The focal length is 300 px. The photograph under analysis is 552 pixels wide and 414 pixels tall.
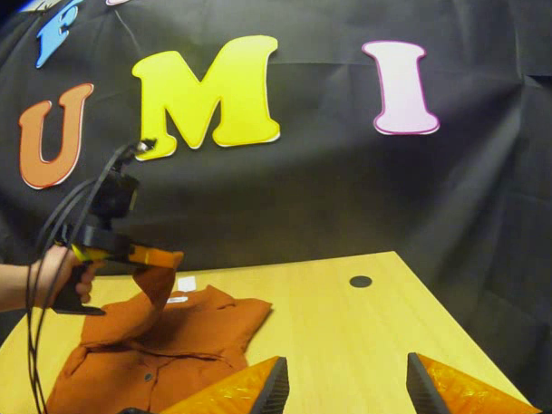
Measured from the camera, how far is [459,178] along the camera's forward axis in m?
0.665

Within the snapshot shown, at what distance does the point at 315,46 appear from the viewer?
1.953 feet

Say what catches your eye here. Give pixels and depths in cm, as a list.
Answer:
- garment (166,359): 43.0 cm
- sleeve (130,318): 53.4 cm

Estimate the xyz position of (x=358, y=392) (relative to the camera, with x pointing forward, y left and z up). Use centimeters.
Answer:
(31.9, -10.1, -29.7)

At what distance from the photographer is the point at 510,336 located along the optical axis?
56.2 centimetres

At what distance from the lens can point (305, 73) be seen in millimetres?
608

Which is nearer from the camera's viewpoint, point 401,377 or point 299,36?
point 401,377

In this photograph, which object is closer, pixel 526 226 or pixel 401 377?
pixel 401 377

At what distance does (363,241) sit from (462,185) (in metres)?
0.335

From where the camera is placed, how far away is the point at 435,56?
22.67 inches

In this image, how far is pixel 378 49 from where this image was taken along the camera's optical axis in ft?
1.921

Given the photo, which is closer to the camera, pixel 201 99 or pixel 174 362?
pixel 174 362

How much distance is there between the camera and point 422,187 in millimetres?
686

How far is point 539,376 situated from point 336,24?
122.6cm

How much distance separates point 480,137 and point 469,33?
0.367 m

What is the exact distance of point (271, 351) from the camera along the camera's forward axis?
1.448 ft

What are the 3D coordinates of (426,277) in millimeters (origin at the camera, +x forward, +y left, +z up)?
(761, -447, -239)

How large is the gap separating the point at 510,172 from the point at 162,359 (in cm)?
100.2
